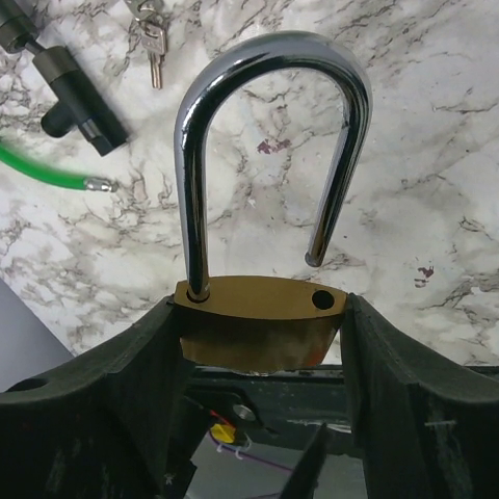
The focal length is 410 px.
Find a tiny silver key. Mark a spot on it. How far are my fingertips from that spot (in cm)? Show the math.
Where the fingertips would meet: at (269, 306), depth: about 14.9 cm
Tiny silver key: at (154, 35), depth: about 24.8 cm
Ahead = object depth - fingertip depth = 24.8 - 14.9 = 9.9 cm
Right of the fingertips: about -7.5 cm
Down from the fingertips: about -15.3 cm
Total distance = sqrt(ahead^2 + right^2 + down^2) = sqrt(9.9^2 + (-7.5)^2 + (-15.3)^2) = 19.7 cm
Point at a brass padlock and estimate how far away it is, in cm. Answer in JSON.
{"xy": [248, 322], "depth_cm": 13.0}
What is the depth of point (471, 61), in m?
0.191
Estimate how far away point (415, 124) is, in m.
0.220
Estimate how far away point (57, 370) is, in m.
0.084
